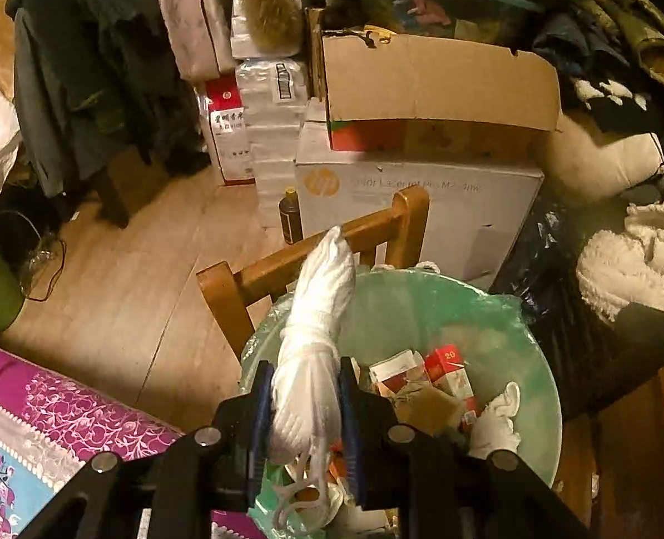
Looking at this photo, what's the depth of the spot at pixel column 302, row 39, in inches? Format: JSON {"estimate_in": 26.5}
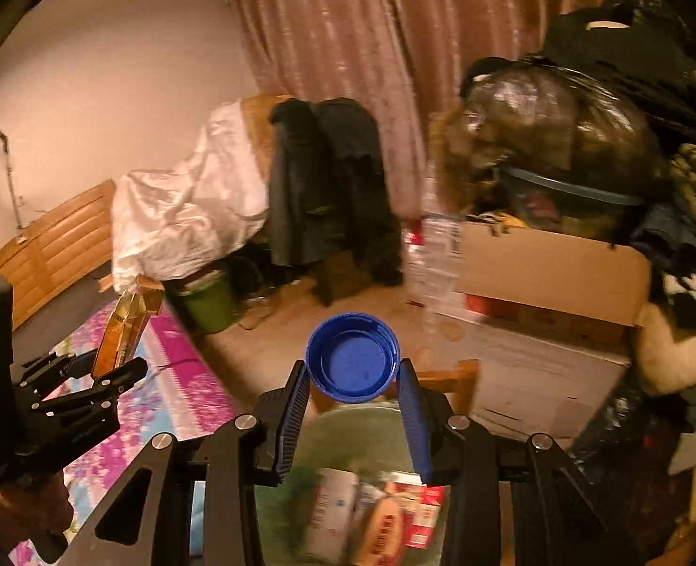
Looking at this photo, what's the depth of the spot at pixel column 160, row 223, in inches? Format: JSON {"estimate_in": 47.7}
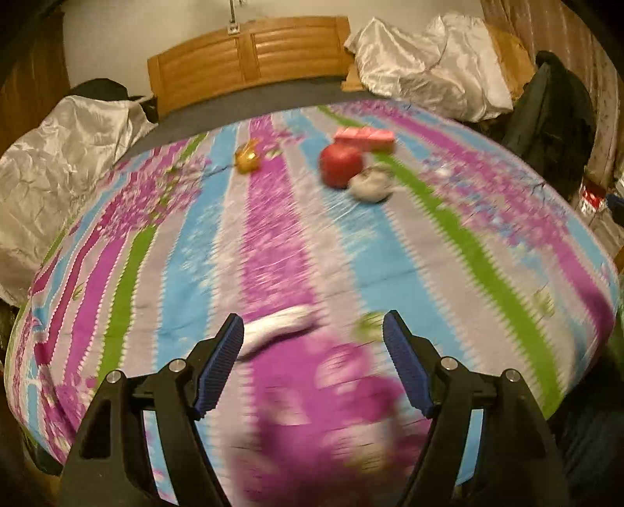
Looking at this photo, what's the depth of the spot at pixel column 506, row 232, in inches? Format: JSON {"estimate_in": 10.4}
